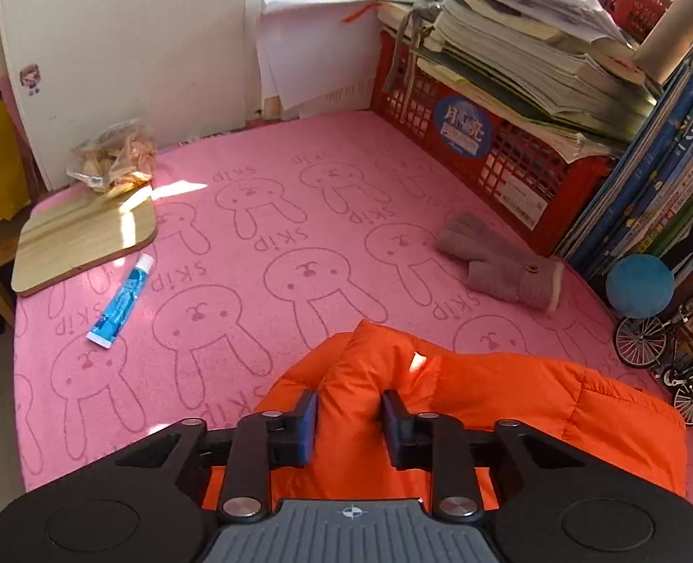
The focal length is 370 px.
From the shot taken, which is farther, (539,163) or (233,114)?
(233,114)

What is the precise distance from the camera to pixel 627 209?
0.29 meters

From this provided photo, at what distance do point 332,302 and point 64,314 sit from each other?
0.810ft

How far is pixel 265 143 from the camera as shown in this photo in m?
0.45

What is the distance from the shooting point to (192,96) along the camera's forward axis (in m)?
0.41

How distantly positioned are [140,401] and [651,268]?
454mm

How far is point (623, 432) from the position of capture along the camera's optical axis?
4.52 inches

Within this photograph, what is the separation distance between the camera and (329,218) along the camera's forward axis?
1.216 feet

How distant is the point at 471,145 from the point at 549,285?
0.703 feet

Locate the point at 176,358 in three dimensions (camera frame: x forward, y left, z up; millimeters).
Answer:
(254, 129, -56)

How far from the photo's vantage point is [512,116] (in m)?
0.28

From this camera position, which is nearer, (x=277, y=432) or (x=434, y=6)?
(x=277, y=432)

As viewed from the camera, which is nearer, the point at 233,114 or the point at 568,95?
the point at 568,95

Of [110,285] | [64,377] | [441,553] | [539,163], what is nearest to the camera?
[441,553]

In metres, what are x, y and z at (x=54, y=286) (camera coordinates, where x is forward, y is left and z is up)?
(0.277, 0.285, 0.002)

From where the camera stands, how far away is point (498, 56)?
294mm

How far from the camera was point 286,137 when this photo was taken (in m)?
0.47

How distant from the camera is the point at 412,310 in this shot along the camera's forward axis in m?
0.31

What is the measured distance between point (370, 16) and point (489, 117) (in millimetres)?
240

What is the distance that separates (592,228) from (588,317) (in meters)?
0.10

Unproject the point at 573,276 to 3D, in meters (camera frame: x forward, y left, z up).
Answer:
(0.362, -0.257, 0.011)

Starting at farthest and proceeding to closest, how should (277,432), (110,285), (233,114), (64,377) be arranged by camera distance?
(233,114), (110,285), (64,377), (277,432)

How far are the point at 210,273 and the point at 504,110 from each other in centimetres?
30.0
